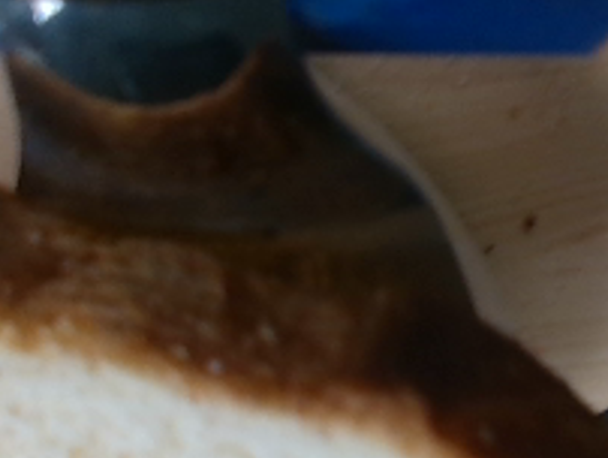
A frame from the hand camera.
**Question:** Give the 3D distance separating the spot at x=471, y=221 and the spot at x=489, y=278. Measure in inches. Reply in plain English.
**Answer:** The spot at x=471, y=221 and the spot at x=489, y=278 sit about 0.4 inches from each other.

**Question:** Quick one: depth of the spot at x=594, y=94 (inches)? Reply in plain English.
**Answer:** Seen from the camera, the spot at x=594, y=94 lies at a depth of 5.5 inches.

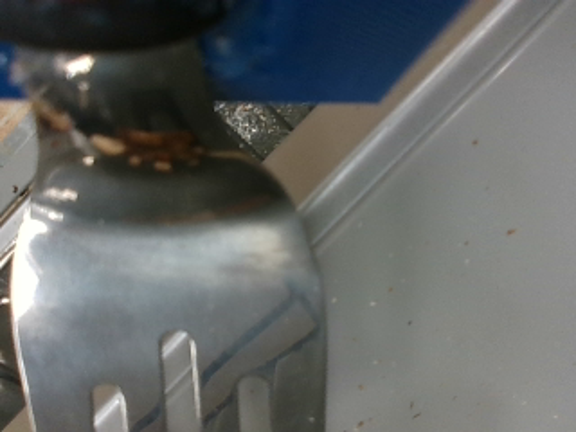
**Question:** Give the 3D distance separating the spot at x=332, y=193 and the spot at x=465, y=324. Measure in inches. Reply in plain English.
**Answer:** The spot at x=332, y=193 and the spot at x=465, y=324 sit about 2.2 inches from each other.

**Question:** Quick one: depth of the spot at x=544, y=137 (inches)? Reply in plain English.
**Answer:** Seen from the camera, the spot at x=544, y=137 lies at a depth of 5.3 inches.

